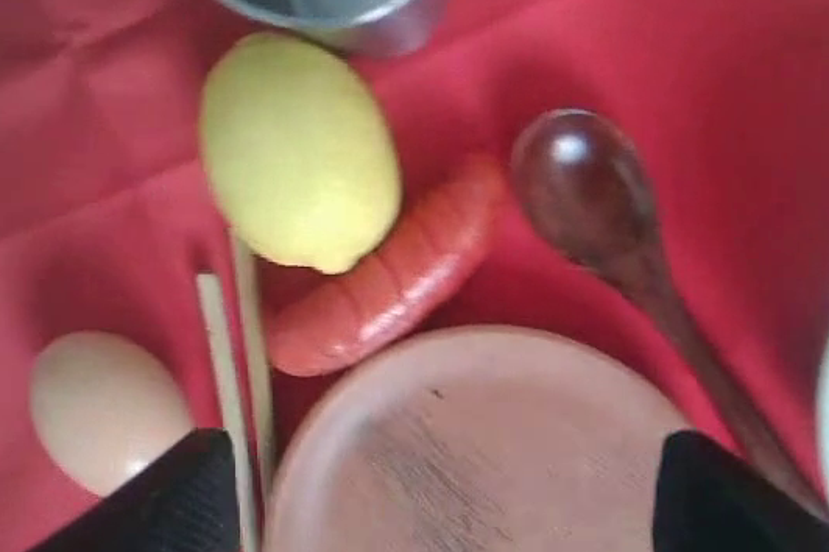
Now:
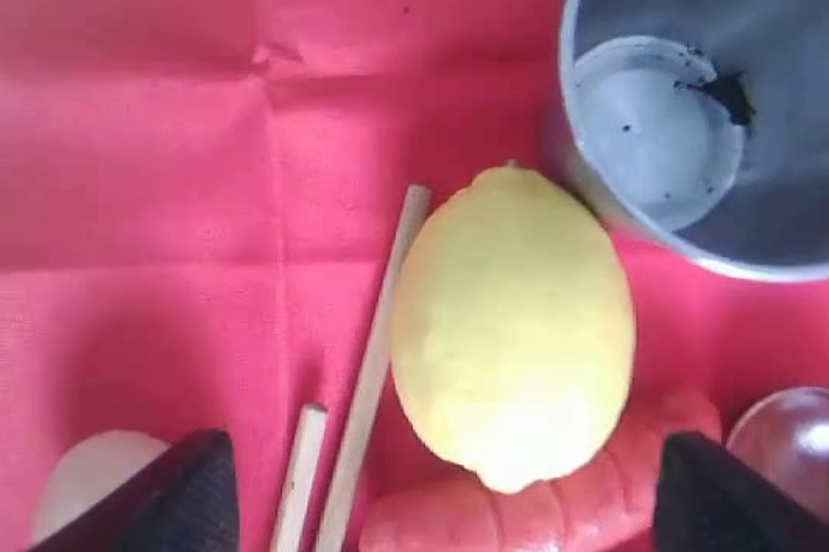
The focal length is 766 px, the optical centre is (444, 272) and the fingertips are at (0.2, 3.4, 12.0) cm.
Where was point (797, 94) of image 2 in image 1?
out of view
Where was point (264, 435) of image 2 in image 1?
[177, 305]
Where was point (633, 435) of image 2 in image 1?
[431, 202]
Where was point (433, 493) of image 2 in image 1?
[305, 300]
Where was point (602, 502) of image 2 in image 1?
[417, 257]
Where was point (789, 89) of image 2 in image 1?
out of view
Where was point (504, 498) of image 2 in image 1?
[350, 283]
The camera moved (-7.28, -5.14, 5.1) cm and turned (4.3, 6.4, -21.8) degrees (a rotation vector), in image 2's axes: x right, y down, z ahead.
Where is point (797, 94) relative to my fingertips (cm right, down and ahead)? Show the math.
Same point in image 1: out of view, so can't triangulate
Depth by eye: about 18.5 cm
Right of the camera: about 8.4 cm
Down from the camera: about -4.2 cm
Offset = (right, down, depth) - fingertips = (8.4, -4.2, 18.5) - (0.2, 3.4, 12.0) = (8.2, -7.6, 6.5) cm
Would closing now pinch that exact spot? no
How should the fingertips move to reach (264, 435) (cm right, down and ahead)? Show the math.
Same point in image 1: (177, 305)
Lens distortion: small
Corrected for the turn = (177, 305) rotated by (-4.3, -6.4, 21.8) degrees = (75, 241)
Parallax in y = 241 - 435 = -194 px
Pixels from centre = 241 - 272 = -31 px
Depth = (focal length * move down - pixels from centre * move ahead) / parallax = (766 * (-5.14) - (-31) * 5.1) / (-194) = (-3937.24 - (-158.1)) / (-194) = -3779.14 / (-194) = 19.5 cm
Right of the camera = (x - centre x) * depth / focal length = (264 - 444) * 19.5 / 766 = -4.6 cm
Down from the camera = (y - centre y) * depth / focal length = (435 - 272) * 19.5 / 766 = 4.1 cm
Offset = (right, down, depth) - fingertips = (-4.6, 4.1, 19.5) - (0.2, 3.4, 12.0) = (-4.8, 0.7, 7.5) cm
Would closing now pinch that exact spot? no
